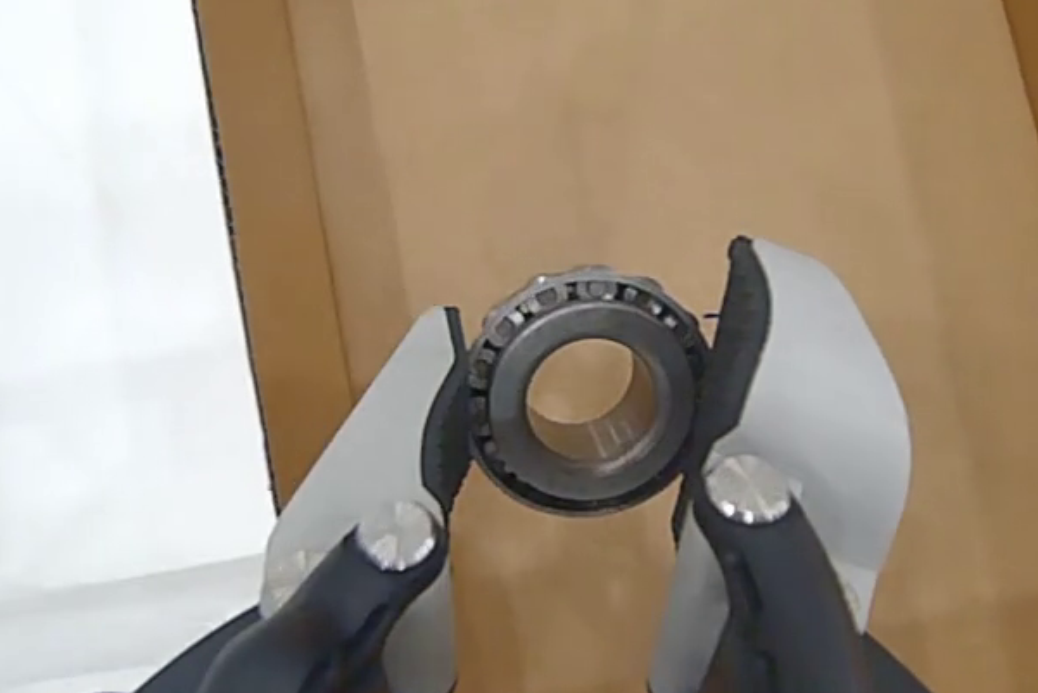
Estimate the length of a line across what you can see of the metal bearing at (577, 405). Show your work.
True size ≈ 3.7 cm
Endpoints: (557, 512), (604, 268)
Apparent size = sqrt((604 - 557)^2 + (512 - 268)^2) = 248 px
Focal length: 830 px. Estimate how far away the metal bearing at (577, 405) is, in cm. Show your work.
Depth = focal length * true size / apparent size = 830 * 3.7 / 248 = 12.4 cm
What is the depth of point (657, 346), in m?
0.117
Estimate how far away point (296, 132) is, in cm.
21.3
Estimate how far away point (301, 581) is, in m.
0.083
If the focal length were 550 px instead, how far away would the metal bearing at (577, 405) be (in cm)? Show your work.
Depth = focal length * true size / apparent size = 550 * 3.7 / 248 = 8.2 cm
